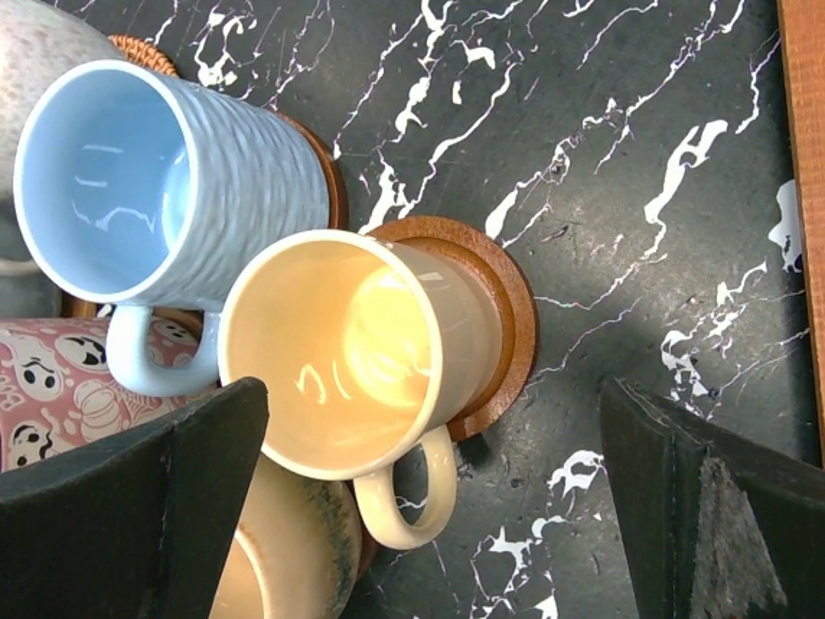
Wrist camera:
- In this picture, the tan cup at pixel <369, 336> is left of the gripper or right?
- left
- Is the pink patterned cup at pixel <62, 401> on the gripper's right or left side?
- left
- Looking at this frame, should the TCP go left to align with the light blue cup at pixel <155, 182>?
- yes
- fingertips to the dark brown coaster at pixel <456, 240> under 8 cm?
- no
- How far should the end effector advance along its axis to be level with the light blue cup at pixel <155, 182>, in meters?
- 0.142 m
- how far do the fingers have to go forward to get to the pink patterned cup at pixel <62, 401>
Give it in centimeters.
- 3.3 cm
